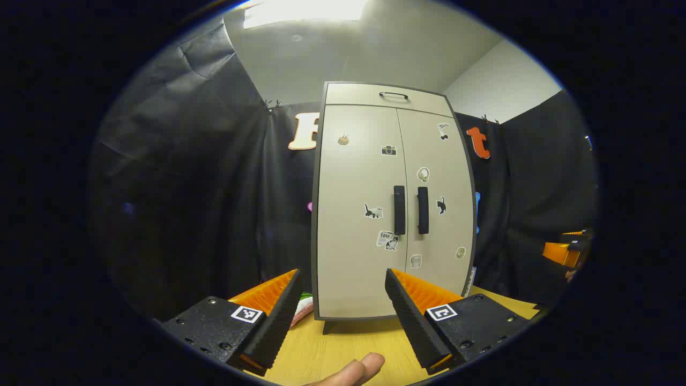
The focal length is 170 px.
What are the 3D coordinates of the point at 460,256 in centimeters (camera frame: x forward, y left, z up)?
(43.3, -38.7, -22.6)

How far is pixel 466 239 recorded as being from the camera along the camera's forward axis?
44.0cm

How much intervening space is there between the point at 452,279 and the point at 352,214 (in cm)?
43.3

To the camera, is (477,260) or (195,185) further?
(477,260)

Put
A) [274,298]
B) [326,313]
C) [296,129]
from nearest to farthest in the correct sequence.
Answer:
[274,298] → [326,313] → [296,129]

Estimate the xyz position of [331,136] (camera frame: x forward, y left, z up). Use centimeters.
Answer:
(48.9, 3.2, 20.4)

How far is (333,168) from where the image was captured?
0.47 m

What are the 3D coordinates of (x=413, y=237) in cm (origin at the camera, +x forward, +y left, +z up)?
(44.3, -20.2, -13.4)

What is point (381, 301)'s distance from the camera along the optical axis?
42.5 centimetres

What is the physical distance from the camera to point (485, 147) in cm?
77.4

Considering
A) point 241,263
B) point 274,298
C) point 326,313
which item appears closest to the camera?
point 274,298

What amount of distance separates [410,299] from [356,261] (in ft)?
1.23

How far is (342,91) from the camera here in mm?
527

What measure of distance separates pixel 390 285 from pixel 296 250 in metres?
0.80

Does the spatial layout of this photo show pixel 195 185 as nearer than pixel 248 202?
Yes

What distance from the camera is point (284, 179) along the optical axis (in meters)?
0.88

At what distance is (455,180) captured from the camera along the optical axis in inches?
18.33

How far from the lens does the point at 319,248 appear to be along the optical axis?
17.29 inches

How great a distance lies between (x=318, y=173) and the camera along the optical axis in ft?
1.54

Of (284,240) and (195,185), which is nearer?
(195,185)

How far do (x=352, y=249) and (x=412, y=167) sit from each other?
317mm

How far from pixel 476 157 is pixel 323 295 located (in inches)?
45.92

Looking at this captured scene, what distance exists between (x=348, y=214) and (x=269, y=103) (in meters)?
1.08
